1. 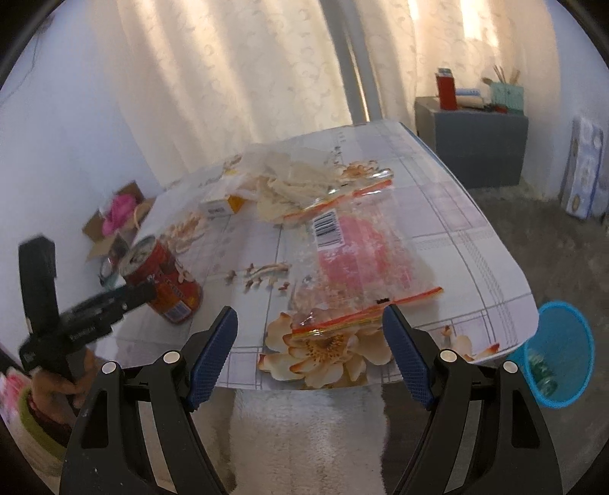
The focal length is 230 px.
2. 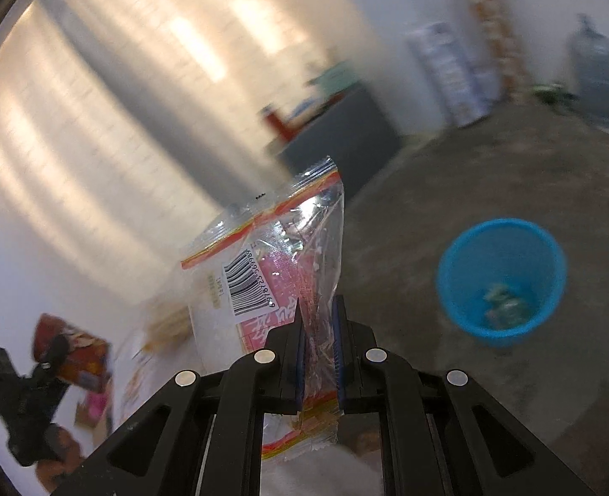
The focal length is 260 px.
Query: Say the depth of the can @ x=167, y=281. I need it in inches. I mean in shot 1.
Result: Approx. 8.4 inches
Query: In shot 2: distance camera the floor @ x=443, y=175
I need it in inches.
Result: Approx. 35.7 inches
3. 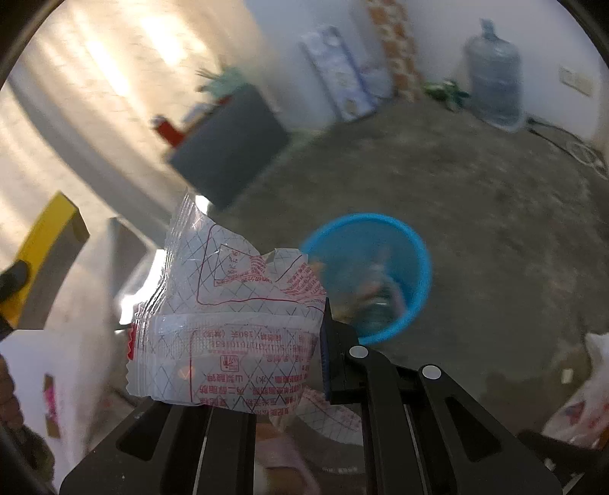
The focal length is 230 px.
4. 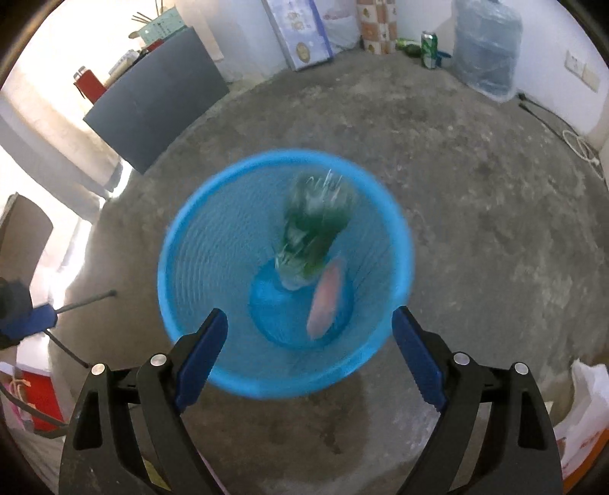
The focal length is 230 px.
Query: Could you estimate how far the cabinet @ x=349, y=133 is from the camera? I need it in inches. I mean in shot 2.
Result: Approx. 42.7 inches
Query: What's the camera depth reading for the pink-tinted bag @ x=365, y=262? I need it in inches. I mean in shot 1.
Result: Approx. 8.6 inches
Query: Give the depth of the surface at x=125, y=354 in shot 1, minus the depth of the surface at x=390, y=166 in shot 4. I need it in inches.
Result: -10.7 inches
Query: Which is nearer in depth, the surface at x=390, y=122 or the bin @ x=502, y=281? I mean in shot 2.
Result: The bin @ x=502, y=281
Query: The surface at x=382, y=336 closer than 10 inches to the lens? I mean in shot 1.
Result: Yes
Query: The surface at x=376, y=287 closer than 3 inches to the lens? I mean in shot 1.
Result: No
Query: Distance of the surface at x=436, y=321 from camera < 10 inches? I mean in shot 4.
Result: No
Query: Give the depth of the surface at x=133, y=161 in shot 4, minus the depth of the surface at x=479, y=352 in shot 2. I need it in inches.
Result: 9.4 inches
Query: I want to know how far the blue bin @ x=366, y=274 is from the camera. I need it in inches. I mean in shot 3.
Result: Approx. 16.8 inches
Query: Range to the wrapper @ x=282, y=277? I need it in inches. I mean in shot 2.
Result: Approx. 5.3 inches
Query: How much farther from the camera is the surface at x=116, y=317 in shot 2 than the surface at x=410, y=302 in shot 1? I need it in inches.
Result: 42.3 inches
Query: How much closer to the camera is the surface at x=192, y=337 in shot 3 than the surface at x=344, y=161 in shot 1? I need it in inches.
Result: 13.4 inches
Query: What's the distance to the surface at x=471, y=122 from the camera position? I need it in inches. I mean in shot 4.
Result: Approx. 19.8 inches
